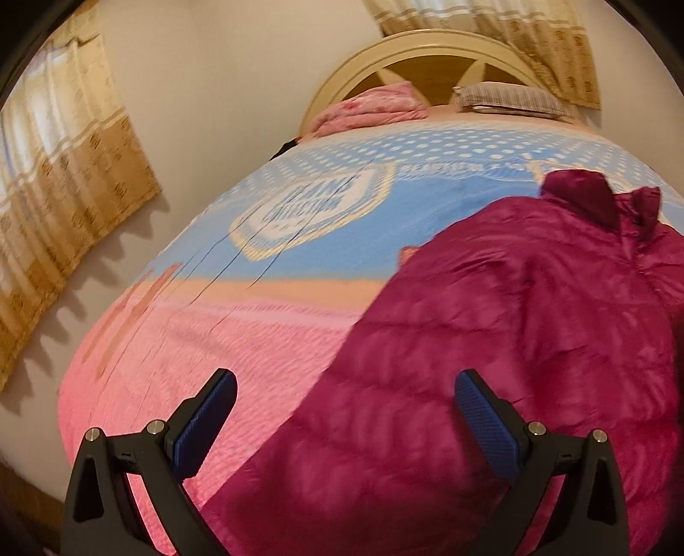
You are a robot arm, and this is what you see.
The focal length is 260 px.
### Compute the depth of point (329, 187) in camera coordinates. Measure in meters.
0.50 m

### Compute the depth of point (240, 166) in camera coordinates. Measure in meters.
1.72 m

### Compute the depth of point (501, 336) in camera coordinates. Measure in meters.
0.13 m

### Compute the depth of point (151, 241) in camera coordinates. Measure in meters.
1.18 m

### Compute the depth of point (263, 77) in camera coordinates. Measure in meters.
1.34 m

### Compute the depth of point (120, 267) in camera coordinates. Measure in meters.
1.01 m

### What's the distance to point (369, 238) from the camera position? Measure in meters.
0.32 m

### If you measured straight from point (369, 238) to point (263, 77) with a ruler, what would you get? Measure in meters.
1.92 m

